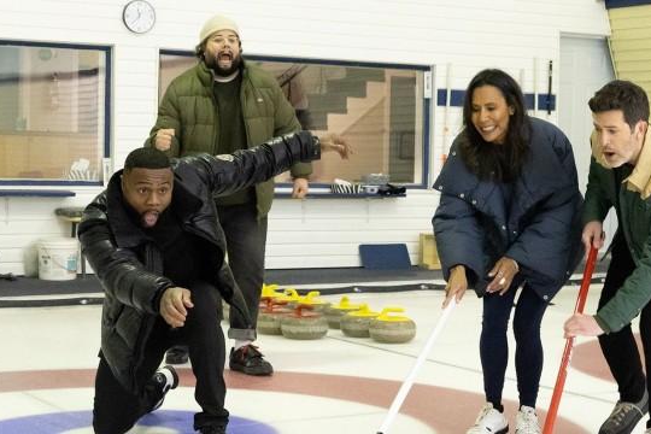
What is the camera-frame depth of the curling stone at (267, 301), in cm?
772.7
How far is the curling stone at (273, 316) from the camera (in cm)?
728.9
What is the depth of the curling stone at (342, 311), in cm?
759.0
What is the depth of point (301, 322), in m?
7.117
